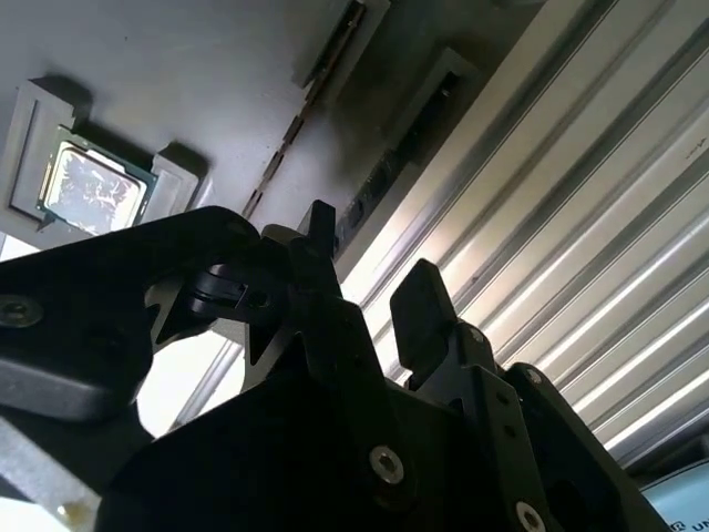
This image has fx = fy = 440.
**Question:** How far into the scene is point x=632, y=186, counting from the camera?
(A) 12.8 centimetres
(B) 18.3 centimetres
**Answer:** B

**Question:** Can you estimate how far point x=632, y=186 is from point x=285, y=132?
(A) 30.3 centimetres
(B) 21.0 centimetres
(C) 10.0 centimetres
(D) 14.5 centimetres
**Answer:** D

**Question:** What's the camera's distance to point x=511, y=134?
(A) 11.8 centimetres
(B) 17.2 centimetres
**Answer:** B

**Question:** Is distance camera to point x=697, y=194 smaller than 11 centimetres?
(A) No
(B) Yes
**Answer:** A

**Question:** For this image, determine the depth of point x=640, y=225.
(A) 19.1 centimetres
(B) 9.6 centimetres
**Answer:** A

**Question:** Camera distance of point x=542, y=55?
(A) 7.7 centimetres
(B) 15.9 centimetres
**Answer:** B

